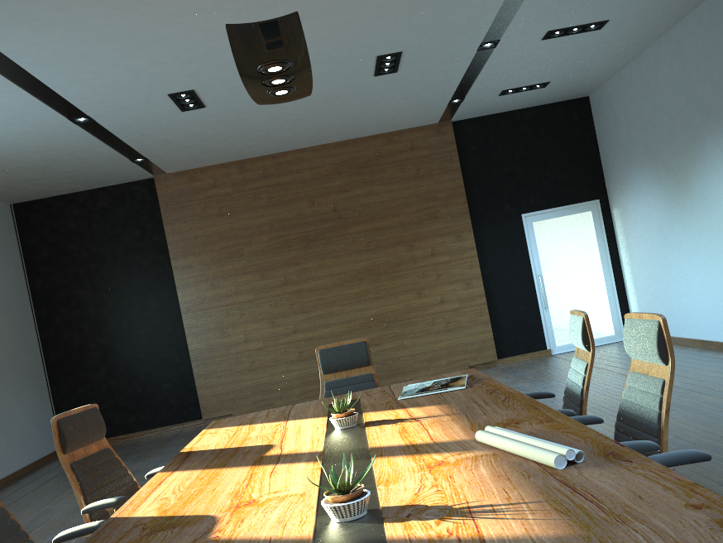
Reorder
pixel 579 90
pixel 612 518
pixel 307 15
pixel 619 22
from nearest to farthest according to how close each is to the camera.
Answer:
1. pixel 612 518
2. pixel 307 15
3. pixel 619 22
4. pixel 579 90

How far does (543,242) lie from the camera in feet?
36.1

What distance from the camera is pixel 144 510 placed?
2.69 m

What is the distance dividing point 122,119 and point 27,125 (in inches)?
36.0

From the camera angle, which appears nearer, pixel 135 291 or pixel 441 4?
pixel 441 4

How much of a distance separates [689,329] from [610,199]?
2.57 m

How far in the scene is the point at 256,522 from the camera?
223 centimetres

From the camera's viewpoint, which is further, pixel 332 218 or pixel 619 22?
pixel 332 218

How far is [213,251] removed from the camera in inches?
423

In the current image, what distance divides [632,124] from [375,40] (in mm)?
4518

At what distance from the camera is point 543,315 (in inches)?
430

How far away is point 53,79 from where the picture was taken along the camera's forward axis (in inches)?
248

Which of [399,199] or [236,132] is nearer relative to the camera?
[236,132]

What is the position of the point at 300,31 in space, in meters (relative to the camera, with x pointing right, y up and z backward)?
(-0.26, 1.02, -3.18)

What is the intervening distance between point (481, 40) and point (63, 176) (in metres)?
5.71

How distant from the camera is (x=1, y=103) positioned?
6650 mm

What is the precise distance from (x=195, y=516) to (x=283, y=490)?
0.31 meters

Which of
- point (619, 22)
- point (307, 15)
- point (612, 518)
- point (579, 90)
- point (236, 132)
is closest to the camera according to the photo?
point (612, 518)

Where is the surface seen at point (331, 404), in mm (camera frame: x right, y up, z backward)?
(-188, -829, -4542)

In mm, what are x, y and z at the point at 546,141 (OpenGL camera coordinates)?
(2773, 1949, -11047)

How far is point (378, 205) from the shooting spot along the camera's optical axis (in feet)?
35.6

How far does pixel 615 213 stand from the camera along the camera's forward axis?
10889 millimetres

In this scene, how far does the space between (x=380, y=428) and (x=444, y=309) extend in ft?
24.6
